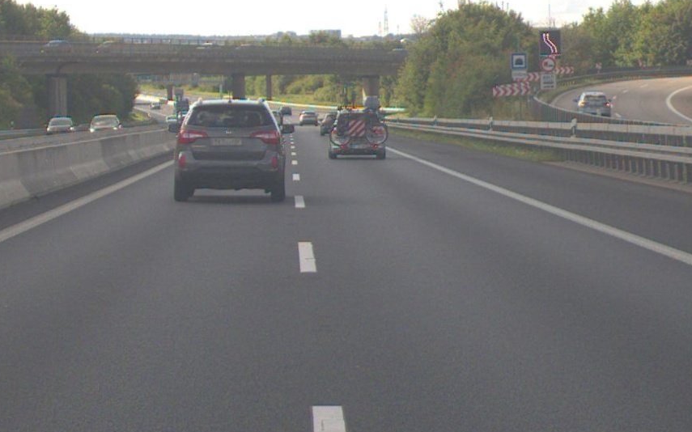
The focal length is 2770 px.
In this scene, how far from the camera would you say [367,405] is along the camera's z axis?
14.1 meters

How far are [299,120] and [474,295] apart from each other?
2201 cm

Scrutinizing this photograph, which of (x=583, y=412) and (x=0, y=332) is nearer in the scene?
(x=583, y=412)

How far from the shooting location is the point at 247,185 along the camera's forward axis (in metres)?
45.0

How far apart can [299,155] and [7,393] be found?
29.5 metres

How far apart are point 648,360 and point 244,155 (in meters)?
27.7

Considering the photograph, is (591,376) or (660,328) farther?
(660,328)

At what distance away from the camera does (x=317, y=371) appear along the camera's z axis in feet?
52.8

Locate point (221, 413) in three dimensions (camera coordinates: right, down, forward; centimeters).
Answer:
(-62, 98, 1383)

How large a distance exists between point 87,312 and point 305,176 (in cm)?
2437

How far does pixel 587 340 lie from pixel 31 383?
442 centimetres

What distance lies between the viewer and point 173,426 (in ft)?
43.3

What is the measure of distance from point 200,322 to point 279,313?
3.28 feet

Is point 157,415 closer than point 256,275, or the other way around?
point 157,415

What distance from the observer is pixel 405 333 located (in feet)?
62.4

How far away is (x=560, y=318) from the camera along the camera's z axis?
2001 cm

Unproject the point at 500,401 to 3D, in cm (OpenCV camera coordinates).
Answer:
(80, 96, 1443)

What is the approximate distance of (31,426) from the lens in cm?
1333

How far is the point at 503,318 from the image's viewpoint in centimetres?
1998

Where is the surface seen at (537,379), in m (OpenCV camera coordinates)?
(1.07, 0.91, 15.53)

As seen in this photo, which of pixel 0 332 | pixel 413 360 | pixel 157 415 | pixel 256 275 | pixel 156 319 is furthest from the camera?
pixel 256 275

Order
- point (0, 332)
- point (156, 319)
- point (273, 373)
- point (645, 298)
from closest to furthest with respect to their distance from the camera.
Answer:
1. point (273, 373)
2. point (0, 332)
3. point (156, 319)
4. point (645, 298)

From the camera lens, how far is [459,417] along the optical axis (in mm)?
13582
